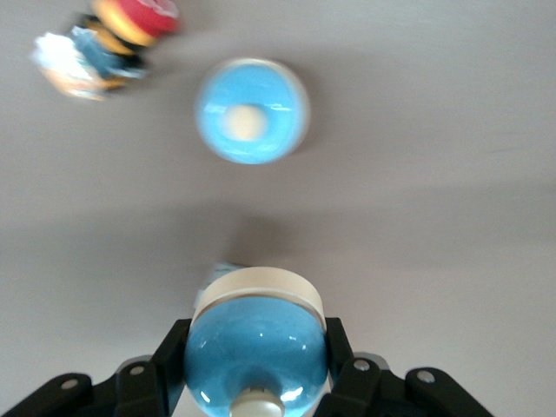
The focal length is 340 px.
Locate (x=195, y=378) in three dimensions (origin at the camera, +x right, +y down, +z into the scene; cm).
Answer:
(-2.9, 5.9, 11.6)

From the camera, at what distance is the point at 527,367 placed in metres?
0.291

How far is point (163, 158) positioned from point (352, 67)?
14.3 cm

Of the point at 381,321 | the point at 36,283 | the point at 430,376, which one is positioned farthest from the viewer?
the point at 36,283

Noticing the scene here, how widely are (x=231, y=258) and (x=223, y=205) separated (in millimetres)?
49

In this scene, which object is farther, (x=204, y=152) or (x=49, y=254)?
(x=49, y=254)

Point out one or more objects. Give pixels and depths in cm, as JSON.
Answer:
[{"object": "blue bell", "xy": [254, 343], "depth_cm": 11.2}]

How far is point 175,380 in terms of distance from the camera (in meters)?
0.128

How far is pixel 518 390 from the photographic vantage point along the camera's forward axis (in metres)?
0.304

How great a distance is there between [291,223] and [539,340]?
0.229 metres

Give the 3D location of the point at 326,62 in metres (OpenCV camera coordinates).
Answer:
(0.028, -0.089, 0.202)

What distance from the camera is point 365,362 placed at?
0.369 feet

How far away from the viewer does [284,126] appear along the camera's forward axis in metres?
0.189

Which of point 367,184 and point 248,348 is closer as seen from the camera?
point 248,348

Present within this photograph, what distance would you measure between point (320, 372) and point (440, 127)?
167 mm

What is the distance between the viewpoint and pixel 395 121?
8.36 inches

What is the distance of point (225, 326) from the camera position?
11.5cm

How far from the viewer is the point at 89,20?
181 millimetres
